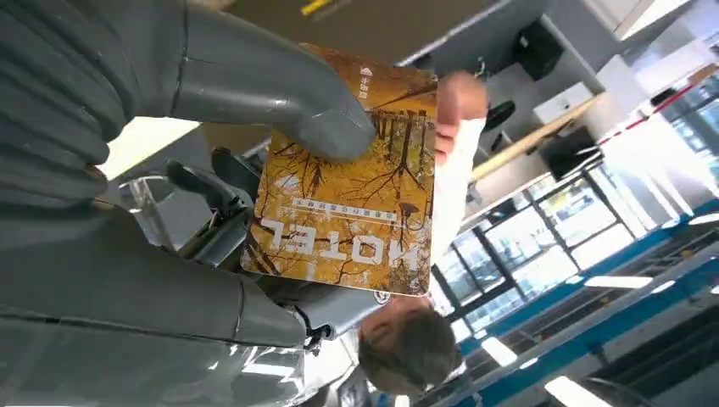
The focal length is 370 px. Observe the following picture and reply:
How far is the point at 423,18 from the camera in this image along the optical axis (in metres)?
0.32

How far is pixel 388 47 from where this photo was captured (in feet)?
1.04
